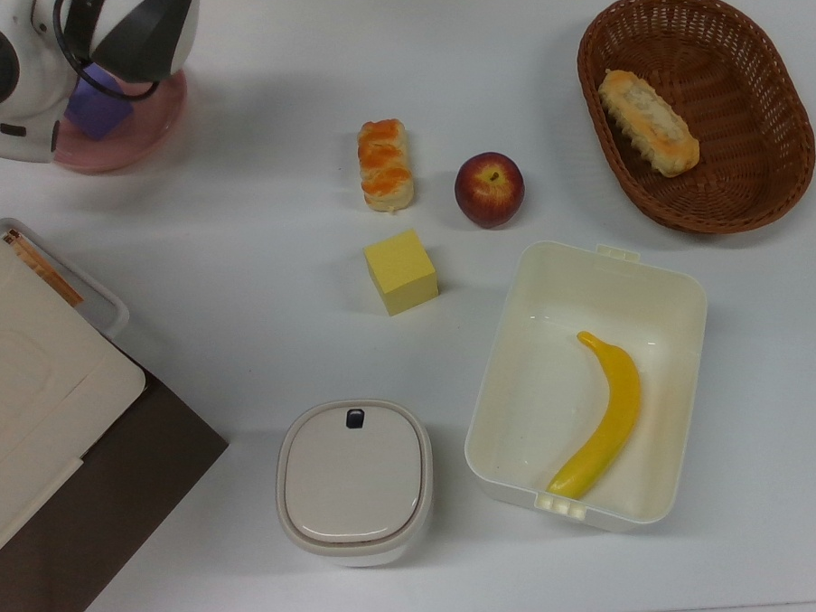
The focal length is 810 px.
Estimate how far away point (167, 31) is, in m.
0.668
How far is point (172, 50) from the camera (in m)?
0.680
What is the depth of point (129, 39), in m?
0.660
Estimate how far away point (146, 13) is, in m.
0.658
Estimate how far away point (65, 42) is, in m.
0.670
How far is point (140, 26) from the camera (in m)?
0.659
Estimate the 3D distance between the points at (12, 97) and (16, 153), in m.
0.159
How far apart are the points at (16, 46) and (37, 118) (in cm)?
15.2
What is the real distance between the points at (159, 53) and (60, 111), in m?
0.155
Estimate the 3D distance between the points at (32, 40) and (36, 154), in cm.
15.8
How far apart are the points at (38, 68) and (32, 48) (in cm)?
1.5
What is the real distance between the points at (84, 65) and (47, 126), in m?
0.141
